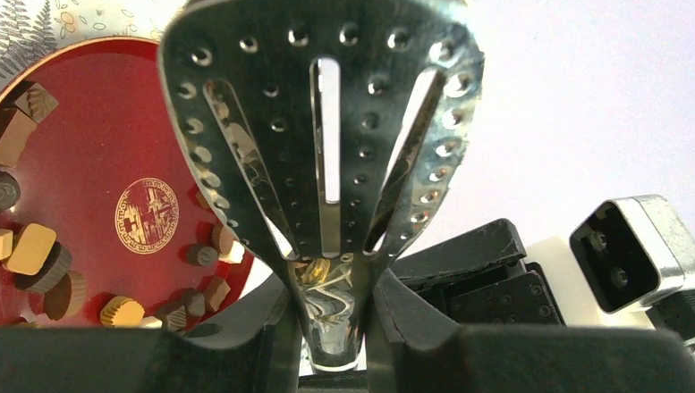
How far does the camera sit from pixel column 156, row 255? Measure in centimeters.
36.1cm
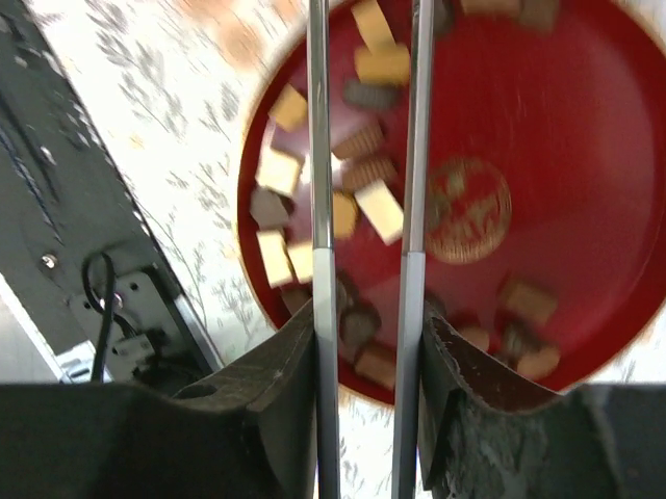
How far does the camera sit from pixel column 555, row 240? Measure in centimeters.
30.4cm
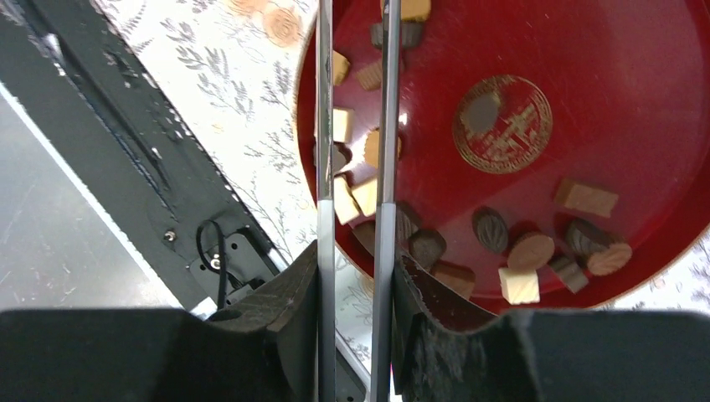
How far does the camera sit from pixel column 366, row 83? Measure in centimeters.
25.3cm
